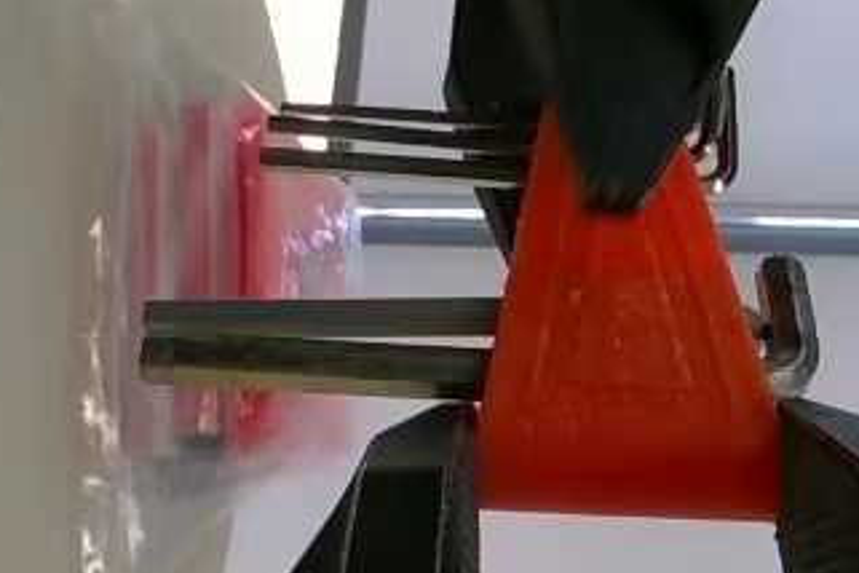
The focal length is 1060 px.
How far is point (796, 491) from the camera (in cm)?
9.0
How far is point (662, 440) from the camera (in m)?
0.094
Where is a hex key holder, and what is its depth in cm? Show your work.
Pixel: (632, 368)
Endpoints: (502, 314), (751, 324)
Size in pixels = √((751 − 502)² + (324 − 314)²) = 249 px
True size ≈ 2.3 cm
Distance = focal length × true size / size in pixels = 1060 × 2.3 / 249 = 9.8 cm
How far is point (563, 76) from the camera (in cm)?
9.2
